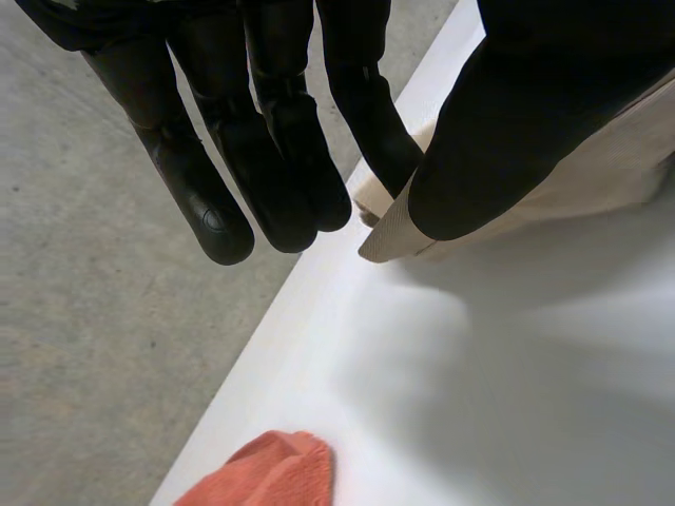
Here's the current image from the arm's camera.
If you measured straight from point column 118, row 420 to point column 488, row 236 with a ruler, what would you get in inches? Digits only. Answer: 18.4
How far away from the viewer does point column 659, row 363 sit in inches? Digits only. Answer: 5.1
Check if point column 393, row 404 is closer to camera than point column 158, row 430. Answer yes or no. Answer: yes
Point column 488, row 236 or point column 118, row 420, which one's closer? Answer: point column 488, row 236
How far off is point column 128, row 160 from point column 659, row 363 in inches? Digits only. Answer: 21.4
